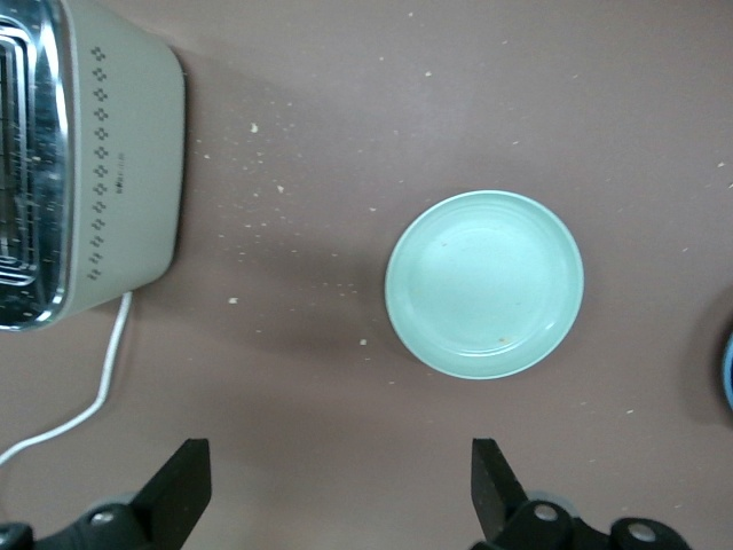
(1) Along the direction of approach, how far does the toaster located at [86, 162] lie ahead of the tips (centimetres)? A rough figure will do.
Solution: Looking down the gripper's axis, the fingertips are behind the toaster located at [86, 162] by 15 cm.
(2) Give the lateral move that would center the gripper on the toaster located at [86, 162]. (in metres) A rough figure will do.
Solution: I need to move sideways to line up with the toaster located at [86, 162], and the move is 0.18 m to the left.
